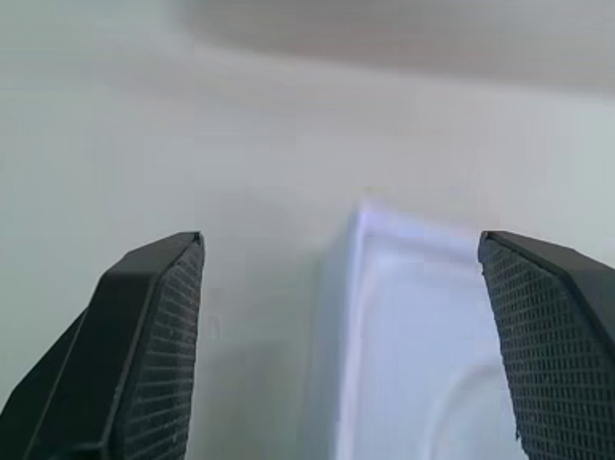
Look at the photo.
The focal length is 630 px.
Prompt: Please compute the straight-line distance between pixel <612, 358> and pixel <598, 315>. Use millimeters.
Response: 6 millimeters

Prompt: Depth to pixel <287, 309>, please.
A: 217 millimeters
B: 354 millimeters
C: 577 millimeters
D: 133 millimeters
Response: D

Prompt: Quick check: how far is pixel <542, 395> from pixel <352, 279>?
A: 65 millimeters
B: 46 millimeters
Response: A

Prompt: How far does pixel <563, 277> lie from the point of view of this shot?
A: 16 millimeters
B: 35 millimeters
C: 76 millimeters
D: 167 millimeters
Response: C

